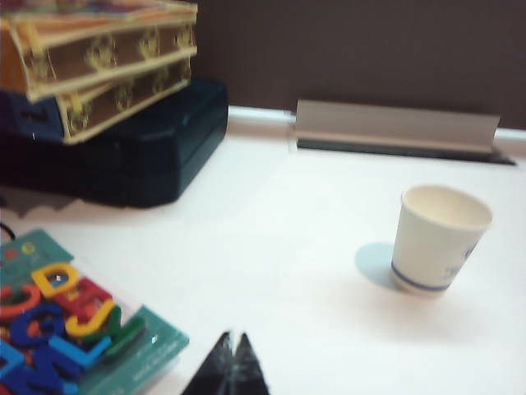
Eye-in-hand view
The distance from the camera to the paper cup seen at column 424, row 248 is 31 cm.
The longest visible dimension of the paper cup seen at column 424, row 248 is 10 cm.
